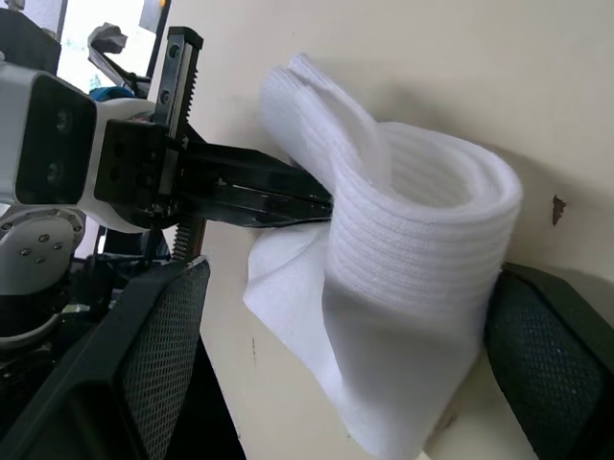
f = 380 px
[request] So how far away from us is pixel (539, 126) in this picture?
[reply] 0.092 m.
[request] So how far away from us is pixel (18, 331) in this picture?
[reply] 0.273 m.
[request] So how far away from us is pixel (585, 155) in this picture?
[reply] 0.083 m.
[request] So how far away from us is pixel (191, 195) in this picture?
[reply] 0.164 m.
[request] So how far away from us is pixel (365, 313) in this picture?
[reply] 0.082 m.
